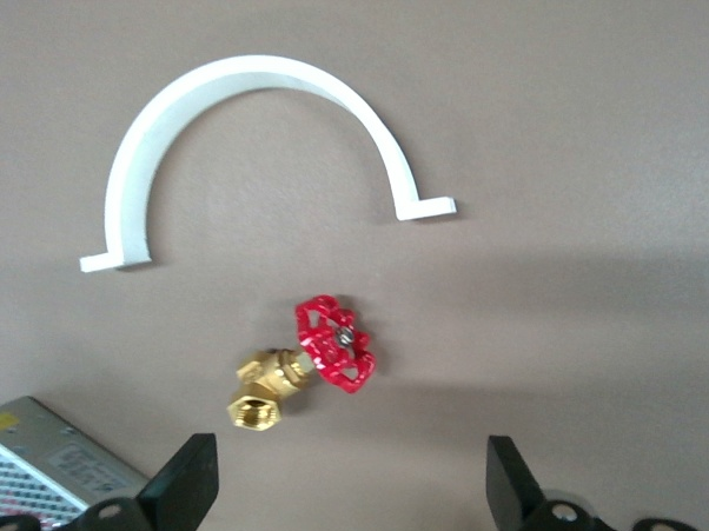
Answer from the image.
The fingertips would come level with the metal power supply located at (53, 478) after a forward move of 7.8 cm.
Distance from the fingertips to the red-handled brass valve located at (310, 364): 7.1 cm.
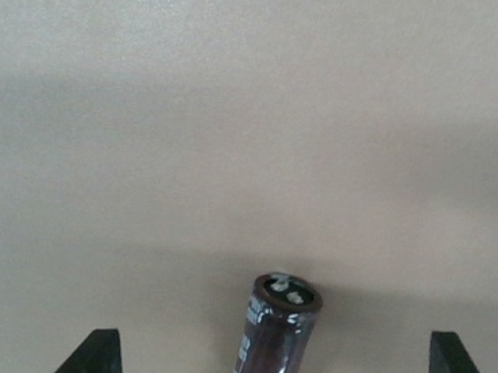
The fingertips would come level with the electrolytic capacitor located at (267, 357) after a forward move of 3.6 cm.
